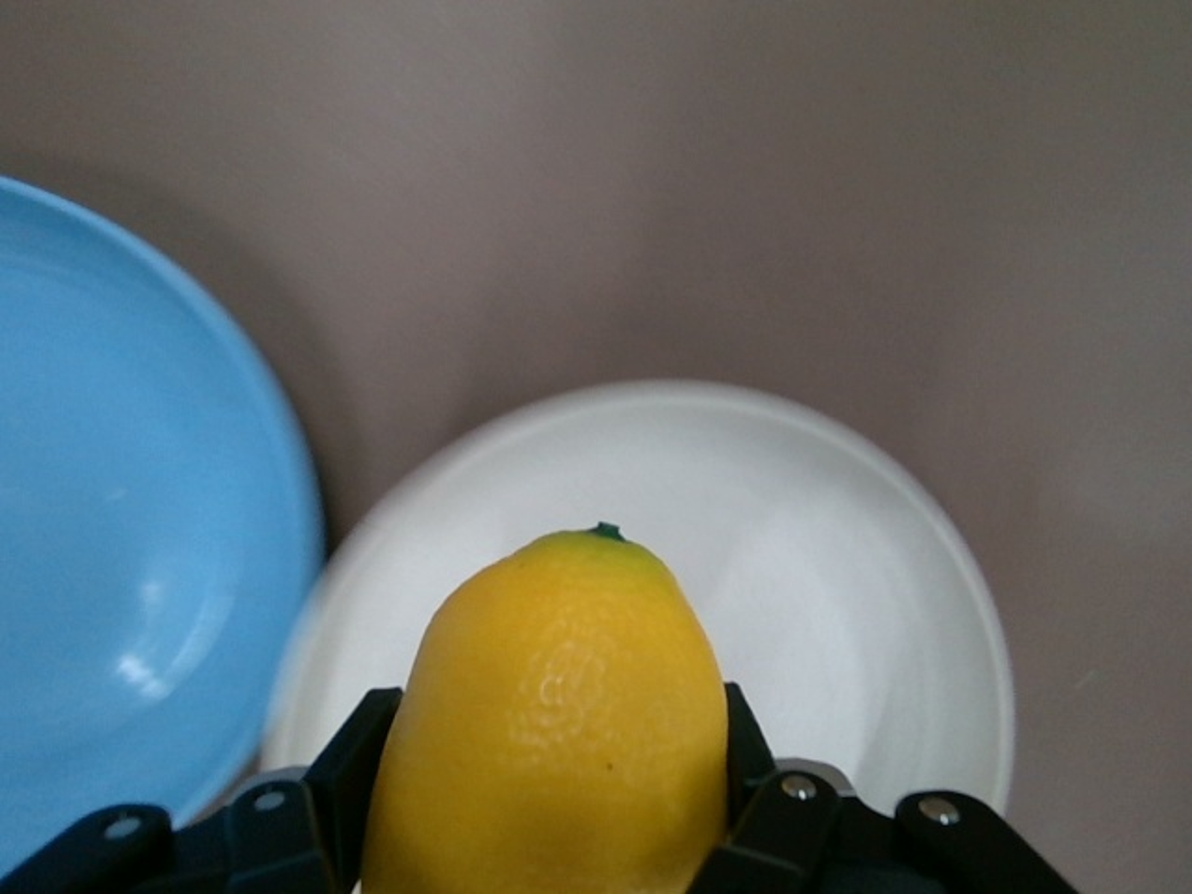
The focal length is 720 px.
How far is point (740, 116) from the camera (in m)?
0.228
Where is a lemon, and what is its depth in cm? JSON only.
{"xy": [552, 762], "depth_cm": 11.4}
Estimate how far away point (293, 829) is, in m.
0.100
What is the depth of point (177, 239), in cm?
20.9
